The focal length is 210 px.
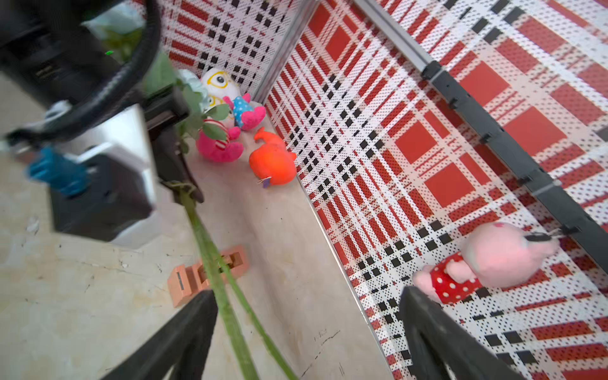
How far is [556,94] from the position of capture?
0.338m

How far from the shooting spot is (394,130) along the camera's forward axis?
0.530 meters

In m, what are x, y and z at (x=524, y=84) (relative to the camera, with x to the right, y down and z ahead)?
(0.373, -0.163, 0.362)

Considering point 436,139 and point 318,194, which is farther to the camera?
point 318,194

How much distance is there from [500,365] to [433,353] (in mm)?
26

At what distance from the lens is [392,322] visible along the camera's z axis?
21.84 inches

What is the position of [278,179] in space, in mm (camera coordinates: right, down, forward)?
(-74, -19, 572)

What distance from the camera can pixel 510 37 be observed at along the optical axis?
0.372 meters

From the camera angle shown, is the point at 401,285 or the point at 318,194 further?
the point at 318,194

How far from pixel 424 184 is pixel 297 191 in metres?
0.362

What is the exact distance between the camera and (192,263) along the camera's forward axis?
389 millimetres

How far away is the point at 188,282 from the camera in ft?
1.043

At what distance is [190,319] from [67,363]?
32.3 centimetres

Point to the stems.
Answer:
(213, 269)

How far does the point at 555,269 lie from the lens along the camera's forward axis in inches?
13.67

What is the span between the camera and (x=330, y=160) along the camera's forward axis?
675 millimetres

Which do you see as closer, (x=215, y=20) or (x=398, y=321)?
(x=398, y=321)

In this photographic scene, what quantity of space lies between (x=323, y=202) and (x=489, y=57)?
0.503 m
